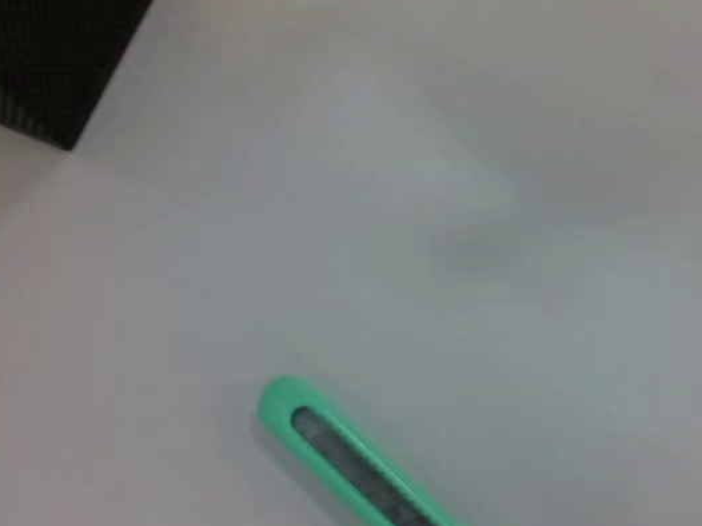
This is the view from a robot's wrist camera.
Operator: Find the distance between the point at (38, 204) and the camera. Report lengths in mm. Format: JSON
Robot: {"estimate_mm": 229}
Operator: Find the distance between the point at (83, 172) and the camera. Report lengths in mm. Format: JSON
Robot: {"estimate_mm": 231}
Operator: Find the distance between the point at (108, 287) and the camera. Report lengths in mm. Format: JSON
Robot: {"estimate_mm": 222}
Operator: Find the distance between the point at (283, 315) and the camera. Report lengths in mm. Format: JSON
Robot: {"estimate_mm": 217}
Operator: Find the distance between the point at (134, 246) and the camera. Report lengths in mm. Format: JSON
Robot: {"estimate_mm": 224}
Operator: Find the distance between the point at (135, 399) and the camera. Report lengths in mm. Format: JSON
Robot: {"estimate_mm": 214}
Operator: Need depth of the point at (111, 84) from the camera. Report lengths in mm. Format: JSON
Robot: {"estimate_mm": 237}
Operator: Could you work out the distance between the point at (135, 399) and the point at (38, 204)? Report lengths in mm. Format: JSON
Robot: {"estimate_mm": 62}
